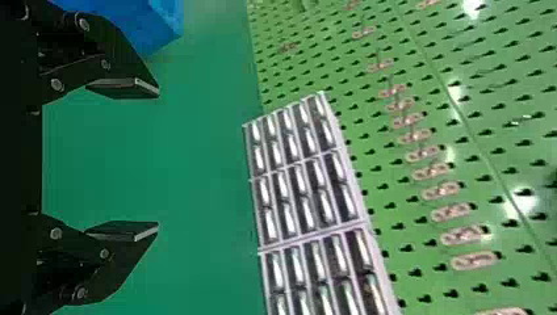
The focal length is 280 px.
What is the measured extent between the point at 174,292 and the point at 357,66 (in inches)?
30.04

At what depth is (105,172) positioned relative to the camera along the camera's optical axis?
1.070 feet

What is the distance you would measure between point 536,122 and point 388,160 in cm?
30.9

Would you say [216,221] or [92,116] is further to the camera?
[216,221]

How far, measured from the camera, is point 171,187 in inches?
16.61

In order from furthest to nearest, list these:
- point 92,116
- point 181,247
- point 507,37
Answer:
point 507,37 → point 181,247 → point 92,116

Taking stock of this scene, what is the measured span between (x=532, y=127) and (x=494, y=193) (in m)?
0.17

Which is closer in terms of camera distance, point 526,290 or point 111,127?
point 111,127

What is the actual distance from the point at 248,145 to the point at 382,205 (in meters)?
0.35

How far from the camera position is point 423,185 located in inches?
25.32

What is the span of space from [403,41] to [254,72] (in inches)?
19.18

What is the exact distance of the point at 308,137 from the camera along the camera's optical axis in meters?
0.64

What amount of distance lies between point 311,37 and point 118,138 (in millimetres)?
806

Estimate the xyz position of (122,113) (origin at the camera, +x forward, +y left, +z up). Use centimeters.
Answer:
(38.0, 21.2, 6.3)

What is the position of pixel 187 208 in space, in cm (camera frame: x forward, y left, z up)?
(43.7, 14.3, -7.4)

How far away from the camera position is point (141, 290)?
1.057 ft

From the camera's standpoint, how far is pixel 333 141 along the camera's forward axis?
605mm

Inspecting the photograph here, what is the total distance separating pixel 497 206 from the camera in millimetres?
569

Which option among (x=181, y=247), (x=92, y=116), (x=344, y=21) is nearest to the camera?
(x=92, y=116)

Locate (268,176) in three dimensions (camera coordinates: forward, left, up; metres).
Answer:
(0.644, 0.025, -0.037)

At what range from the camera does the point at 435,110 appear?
699 mm

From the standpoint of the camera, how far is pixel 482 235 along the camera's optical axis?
560 mm
